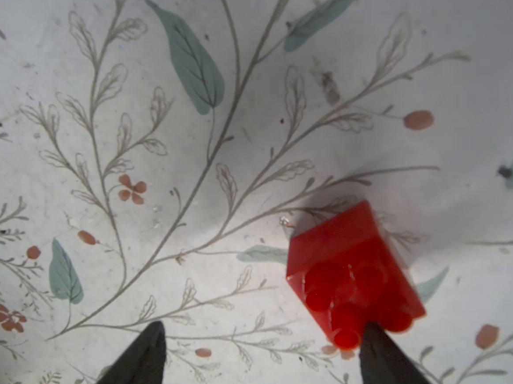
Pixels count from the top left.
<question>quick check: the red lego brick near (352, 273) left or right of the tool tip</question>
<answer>right</answer>
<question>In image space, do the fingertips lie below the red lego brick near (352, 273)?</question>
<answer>yes</answer>
